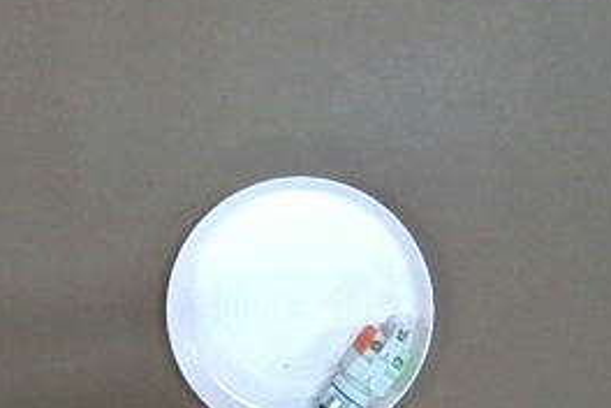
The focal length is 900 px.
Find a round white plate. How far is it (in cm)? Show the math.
Position in the image: (297, 263)
Edge pixels: (167, 309), (433, 309)
Apparent size = 433 − 167 = 266 px
Actual size ≈ 18.5 cm
Depth = focal length × actual size ÷ apparent size = 900 × 18.5 ÷ 266 = 62.6 cm
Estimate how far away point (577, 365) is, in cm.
62.9
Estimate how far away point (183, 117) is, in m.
0.634
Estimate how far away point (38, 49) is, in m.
0.636
